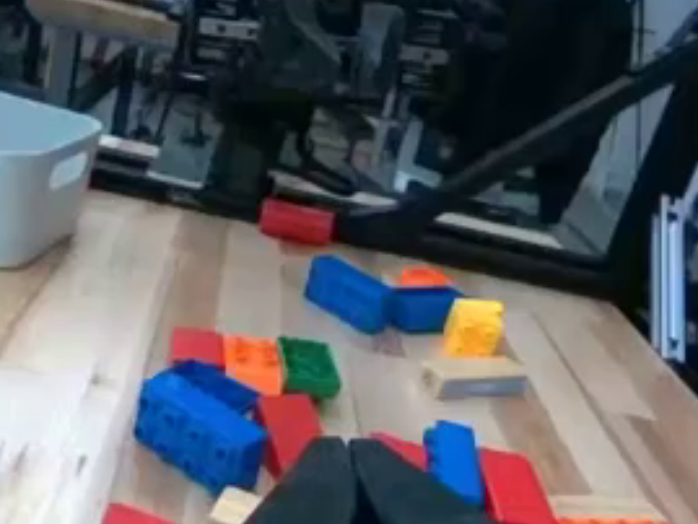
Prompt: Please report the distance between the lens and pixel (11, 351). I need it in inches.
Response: Depth: 14.0 in.

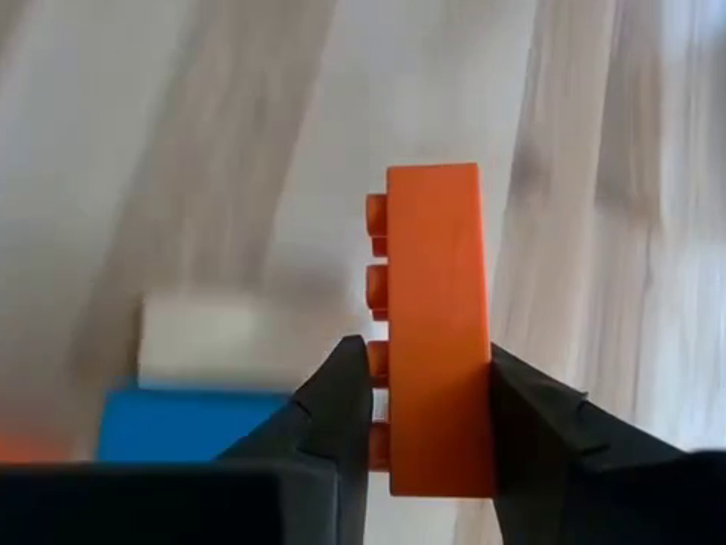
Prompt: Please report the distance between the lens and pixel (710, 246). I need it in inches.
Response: Depth: 9.1 in.

